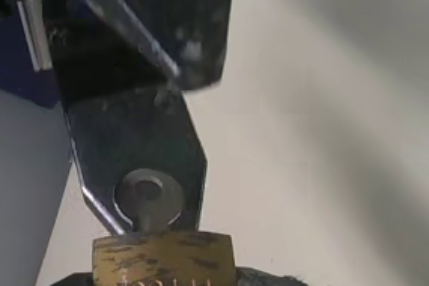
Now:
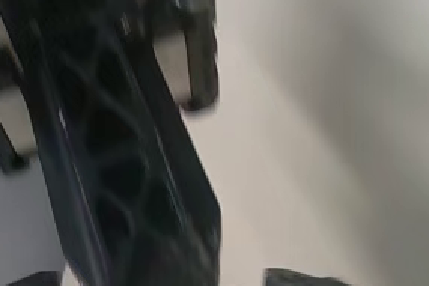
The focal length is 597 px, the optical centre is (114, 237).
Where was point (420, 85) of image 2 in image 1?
out of view
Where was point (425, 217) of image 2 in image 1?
out of view
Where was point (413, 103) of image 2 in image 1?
out of view
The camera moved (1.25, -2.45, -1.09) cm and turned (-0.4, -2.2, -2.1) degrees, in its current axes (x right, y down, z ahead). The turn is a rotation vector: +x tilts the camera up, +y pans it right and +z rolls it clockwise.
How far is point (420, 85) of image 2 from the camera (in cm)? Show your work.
Same point in image 1: out of view, so can't triangulate
Depth by eye: about 19.3 cm
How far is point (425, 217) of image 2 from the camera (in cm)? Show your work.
Same point in image 1: out of view, so can't triangulate
Depth by eye: about 18.4 cm
